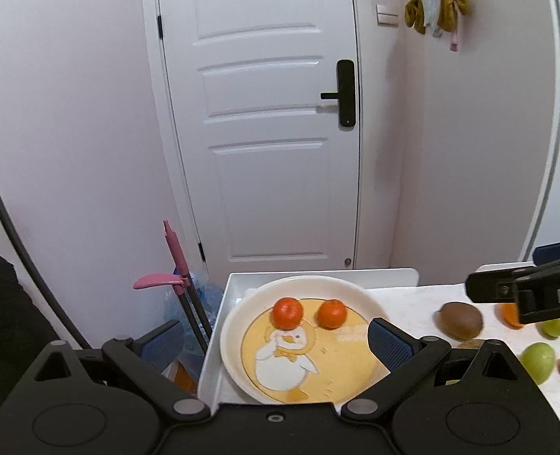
depth of the plate at x=236, y=317
(in inches) -> 13.4
For this image, determine the depth of point x=433, y=322. (in inches) -> 13.4
Straight-line distance, point x=392, y=17 to the plate at x=236, y=317 (inches)? -> 47.1
Could you estimate how far point x=237, y=21 is from the camera (inches)? -> 36.8
Need to know the nearer one: point x=299, y=212 or point x=76, y=362. -> point x=76, y=362
